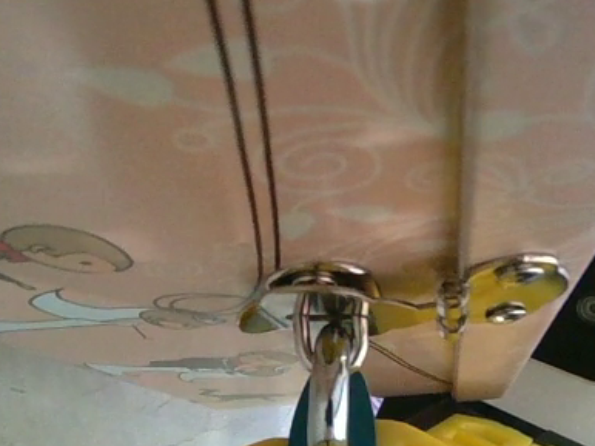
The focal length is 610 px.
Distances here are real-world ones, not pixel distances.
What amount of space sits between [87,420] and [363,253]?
5.63 inches

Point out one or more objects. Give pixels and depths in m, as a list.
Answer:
- padlock (332, 431): 0.073 m

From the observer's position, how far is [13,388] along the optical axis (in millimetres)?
155

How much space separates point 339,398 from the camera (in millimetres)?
75

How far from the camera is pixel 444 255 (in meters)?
0.077

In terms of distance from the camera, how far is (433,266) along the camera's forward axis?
81mm

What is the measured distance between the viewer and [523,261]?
7.7 centimetres

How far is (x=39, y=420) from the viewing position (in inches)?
6.50

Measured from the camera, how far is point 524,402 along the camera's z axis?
0.609 feet

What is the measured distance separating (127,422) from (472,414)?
116 millimetres

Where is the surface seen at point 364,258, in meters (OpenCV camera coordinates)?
(0.009, 0.005, 0.079)

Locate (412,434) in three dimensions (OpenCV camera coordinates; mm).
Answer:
(16, 30, 85)

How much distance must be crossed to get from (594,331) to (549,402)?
2.7cm

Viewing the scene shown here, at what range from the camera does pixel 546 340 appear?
0.178m
